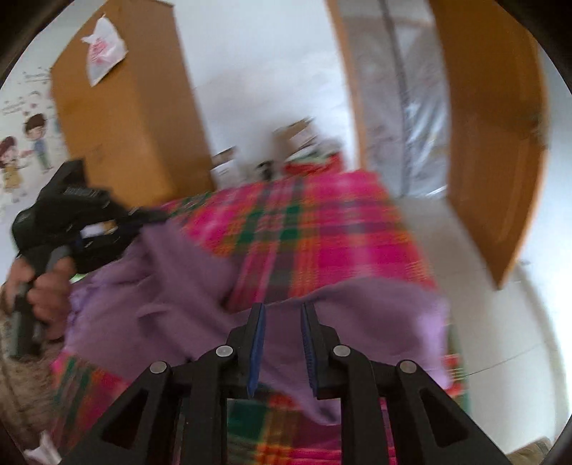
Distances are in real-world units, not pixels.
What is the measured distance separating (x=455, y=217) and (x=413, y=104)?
955 mm

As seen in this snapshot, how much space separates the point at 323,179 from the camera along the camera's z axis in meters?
0.505

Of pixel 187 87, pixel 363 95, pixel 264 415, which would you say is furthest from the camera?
pixel 363 95

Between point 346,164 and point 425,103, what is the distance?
87.7 centimetres

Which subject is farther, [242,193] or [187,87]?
[187,87]

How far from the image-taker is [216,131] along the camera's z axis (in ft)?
4.198

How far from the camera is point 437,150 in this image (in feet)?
4.387

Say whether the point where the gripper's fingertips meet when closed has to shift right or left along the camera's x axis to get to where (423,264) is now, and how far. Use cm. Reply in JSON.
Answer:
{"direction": "right", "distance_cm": 17.5}

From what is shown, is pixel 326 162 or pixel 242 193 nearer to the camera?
pixel 242 193

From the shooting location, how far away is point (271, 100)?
113.1cm

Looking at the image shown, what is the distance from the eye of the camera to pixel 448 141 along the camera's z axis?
125.8 cm

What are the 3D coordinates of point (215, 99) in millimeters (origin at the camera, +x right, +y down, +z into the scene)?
(-440, -973, 1130)

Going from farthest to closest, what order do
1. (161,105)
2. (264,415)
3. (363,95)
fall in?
1. (363,95)
2. (161,105)
3. (264,415)

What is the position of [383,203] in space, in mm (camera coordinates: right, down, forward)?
(182, -84, 367)

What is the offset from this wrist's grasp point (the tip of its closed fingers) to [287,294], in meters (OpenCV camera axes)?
(0.004, 0.016, 0.121)

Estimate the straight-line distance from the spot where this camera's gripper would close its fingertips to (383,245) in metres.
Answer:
0.208

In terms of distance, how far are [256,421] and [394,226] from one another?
1.021 feet

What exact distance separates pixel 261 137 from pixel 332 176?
991 mm

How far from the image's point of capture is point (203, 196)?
0.598m

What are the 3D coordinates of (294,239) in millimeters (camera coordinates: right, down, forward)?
(17, -16, 335)

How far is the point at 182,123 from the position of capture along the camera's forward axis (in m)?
1.016

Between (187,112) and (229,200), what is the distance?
100.1 cm

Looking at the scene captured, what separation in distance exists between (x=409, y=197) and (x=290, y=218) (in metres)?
1.774

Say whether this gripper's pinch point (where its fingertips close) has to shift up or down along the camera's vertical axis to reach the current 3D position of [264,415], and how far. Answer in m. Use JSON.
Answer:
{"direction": "down", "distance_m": 0.102}

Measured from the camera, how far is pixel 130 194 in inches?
38.68

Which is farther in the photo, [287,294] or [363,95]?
[363,95]

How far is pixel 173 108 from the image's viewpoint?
3.017 ft
